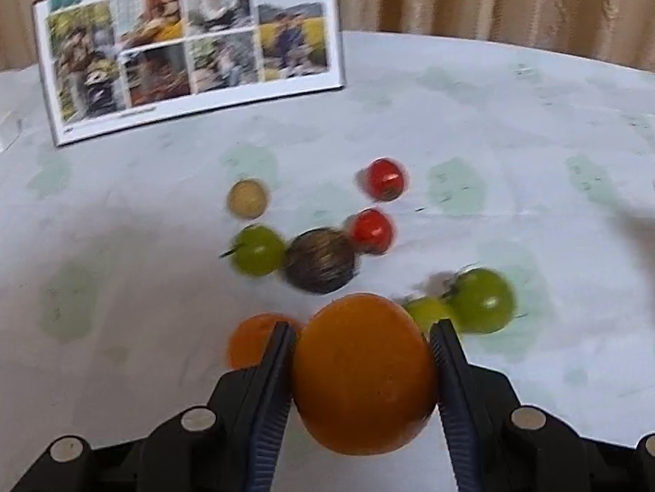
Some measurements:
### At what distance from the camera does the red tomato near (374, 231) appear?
26.3 centimetres

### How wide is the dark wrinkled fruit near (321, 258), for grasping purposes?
3.8 centimetres

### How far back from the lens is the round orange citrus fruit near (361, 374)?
9.6 centimetres

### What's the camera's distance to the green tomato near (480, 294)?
21.6 centimetres

